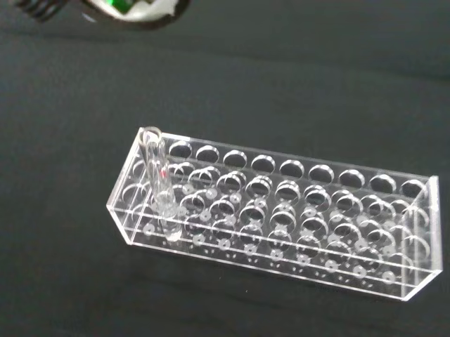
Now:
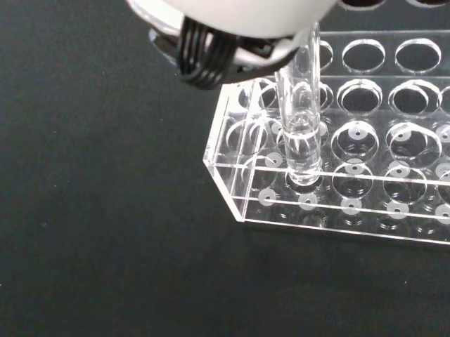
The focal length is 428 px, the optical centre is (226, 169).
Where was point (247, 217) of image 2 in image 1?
[134, 241]
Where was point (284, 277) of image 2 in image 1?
[150, 281]
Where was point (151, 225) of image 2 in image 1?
[69, 241]
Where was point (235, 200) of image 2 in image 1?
[126, 230]
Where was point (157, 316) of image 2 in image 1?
[64, 300]
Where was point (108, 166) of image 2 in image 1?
[44, 197]
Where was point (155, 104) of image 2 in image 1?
[84, 157]
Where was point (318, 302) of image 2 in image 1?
[168, 297]
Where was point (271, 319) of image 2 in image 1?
[137, 305]
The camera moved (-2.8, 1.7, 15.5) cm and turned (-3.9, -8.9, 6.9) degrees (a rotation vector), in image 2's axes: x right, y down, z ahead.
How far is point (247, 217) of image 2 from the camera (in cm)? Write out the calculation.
Match in image 1: (134, 241)
Lens distortion: small
Corrected for the turn = (134, 241) rotated by (3.9, 8.9, -6.9) degrees = (210, 217)
Shift in x = 210 - 247 = -37 px
Pixels from centre = 210 - 226 = -16 px
Depth = (focal length * move right - pixels from centre * move ahead) / shift = (428 * (-2.8) - (-16) * 15.5) / (-37) = (-1198.4 - (-248)) / (-37) = -950.4 / (-37) = 25.7 cm
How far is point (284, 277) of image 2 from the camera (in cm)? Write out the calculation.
Match in image 1: (150, 281)
Lens distortion: small
Corrected for the turn = (150, 281) rotated by (3.9, 8.9, -6.9) degrees = (230, 253)
Shift in x = 230 - 284 = -54 px
Pixels from centre = 230 - 226 = 4 px
Depth = (focal length * move right - pixels from centre * move ahead) / shift = (428 * (-2.8) - 4 * 15.5) / (-54) = (-1198.4 - 62) / (-54) = -1260.4 / (-54) = 23.3 cm
